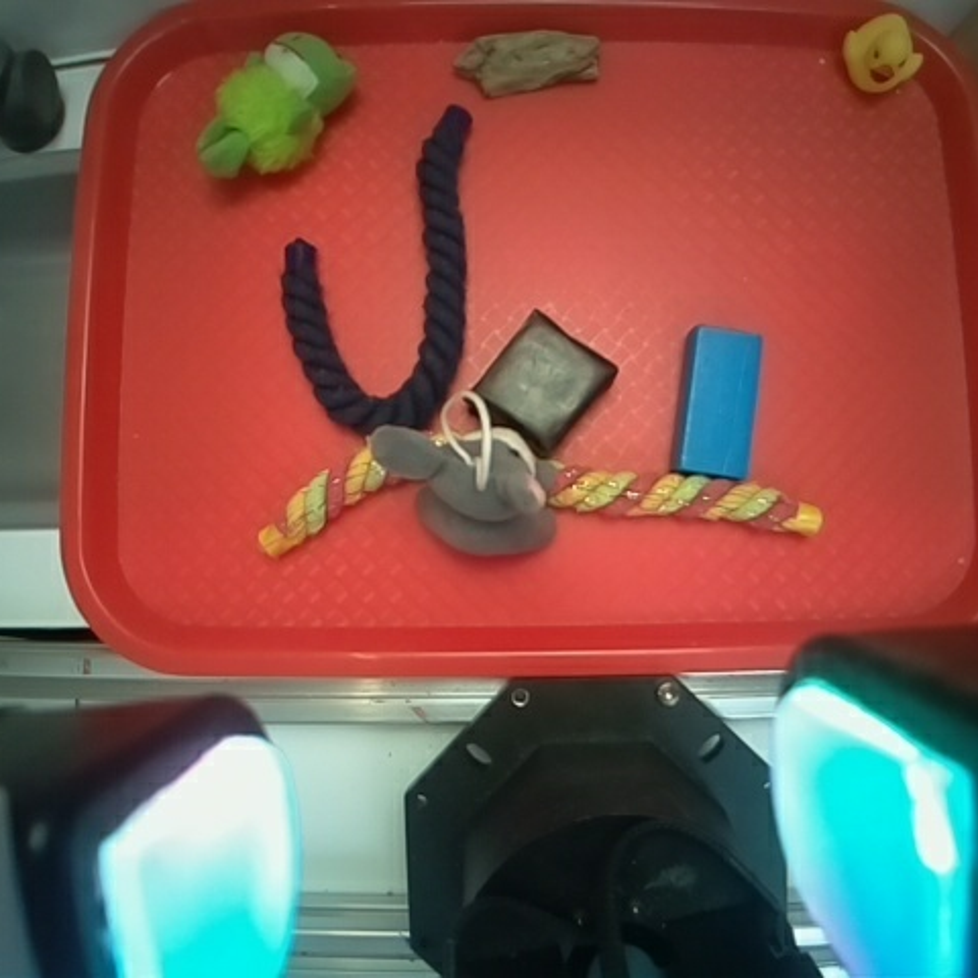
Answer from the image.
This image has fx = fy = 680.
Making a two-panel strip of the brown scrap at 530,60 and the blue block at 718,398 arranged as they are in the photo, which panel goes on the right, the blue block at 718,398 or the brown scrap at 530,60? the blue block
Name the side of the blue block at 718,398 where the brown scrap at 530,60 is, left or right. left
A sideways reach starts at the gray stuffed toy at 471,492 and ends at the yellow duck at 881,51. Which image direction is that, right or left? right
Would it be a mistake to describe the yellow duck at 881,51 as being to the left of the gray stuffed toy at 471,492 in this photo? yes
